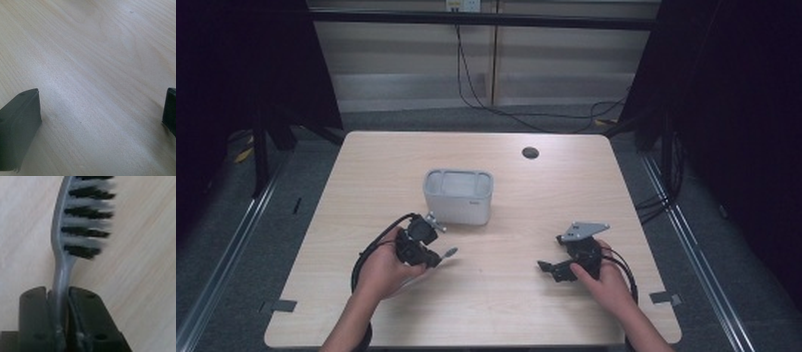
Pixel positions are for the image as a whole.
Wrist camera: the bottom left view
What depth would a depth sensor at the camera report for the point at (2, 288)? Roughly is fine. About 127 mm.
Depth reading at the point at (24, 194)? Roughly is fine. About 136 mm.
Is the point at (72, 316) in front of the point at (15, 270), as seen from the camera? Yes.
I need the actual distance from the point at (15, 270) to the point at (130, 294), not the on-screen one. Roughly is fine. About 49 mm.
